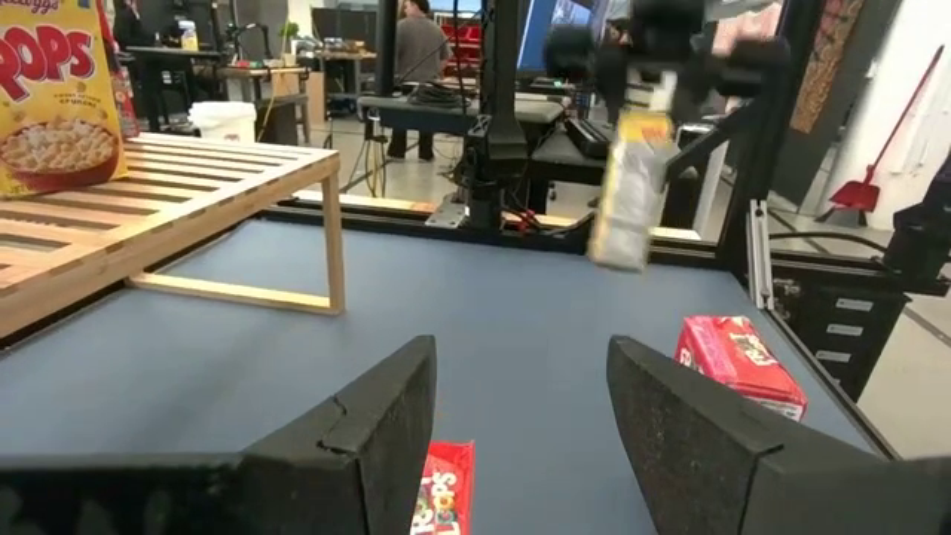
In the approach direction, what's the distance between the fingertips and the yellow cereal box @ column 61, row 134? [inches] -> 8 inches
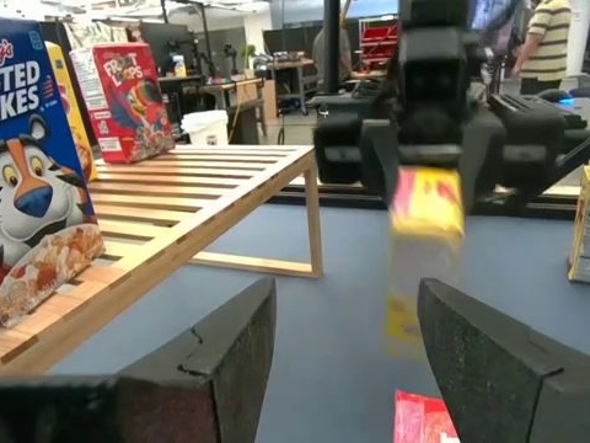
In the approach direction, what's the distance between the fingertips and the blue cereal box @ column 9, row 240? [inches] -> 2 inches
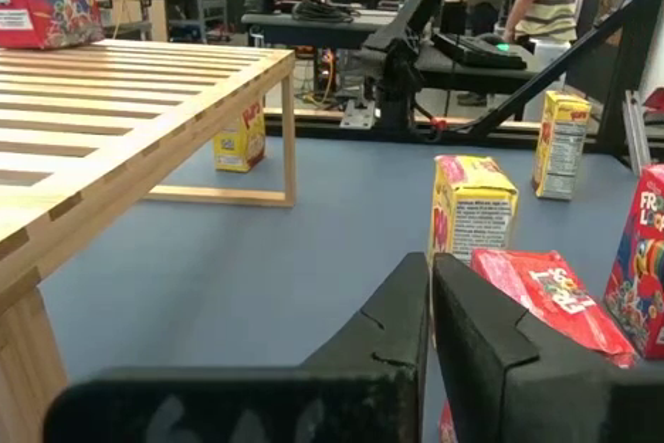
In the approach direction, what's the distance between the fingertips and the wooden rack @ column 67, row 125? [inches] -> 4 inches
